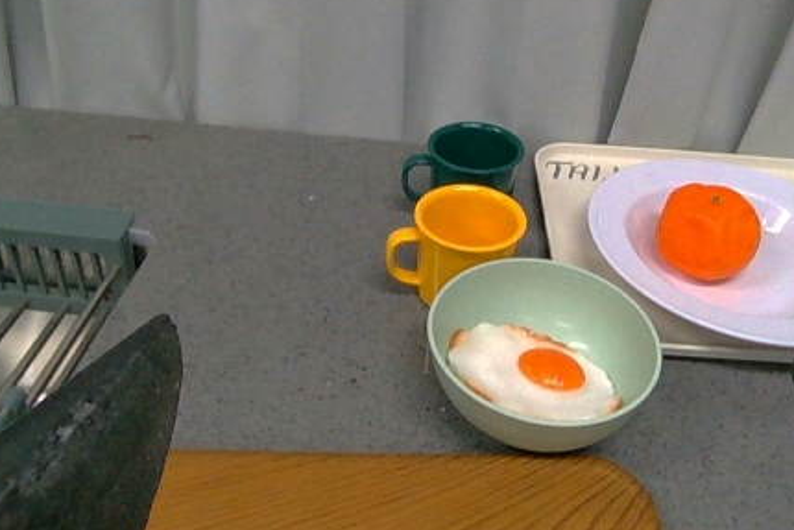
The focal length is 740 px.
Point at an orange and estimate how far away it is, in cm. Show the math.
Location: (708, 226)
Edge pixels: (663, 209), (753, 254)
Apparent span = sqrt((753 - 663)^2 + (254 - 209)^2) = 101 px
Actual span ≈ 7.1 cm
Depth = focal length * actual span / apparent span = 740 * 7.1 / 101 = 52.0 cm
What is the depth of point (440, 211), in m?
0.525
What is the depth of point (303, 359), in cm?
47.7
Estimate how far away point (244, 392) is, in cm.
45.0
